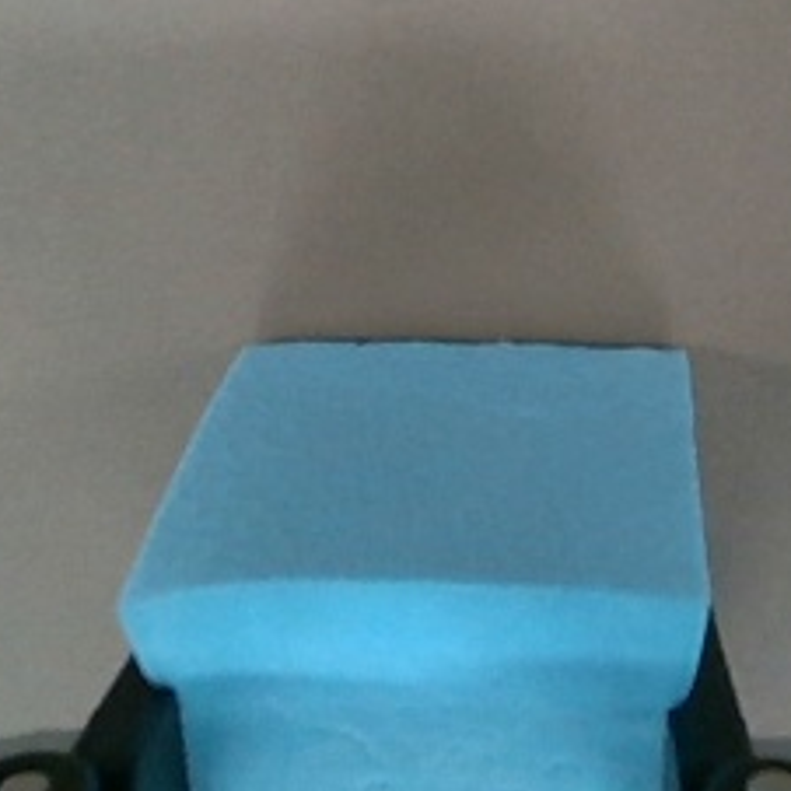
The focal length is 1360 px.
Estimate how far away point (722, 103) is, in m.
0.17
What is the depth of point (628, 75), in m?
0.17
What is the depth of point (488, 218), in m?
0.18
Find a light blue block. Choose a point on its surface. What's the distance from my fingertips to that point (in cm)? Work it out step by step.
Where the fingertips would meet: pixel (433, 720), depth ≈ 16.4 cm
Light blue block: pixel (418, 596), depth ≈ 13.0 cm
Forward = object depth − fingertip depth = 13.0 − 16.4 = -3.4 cm
Right of the fingertips ≈ 0.1 cm
Down from the fingertips ≈ -2.5 cm
Total distance = √(forward² + right² + down²) = √((-3.4)² + 0.1² + (-2.5)²) = 4.2 cm
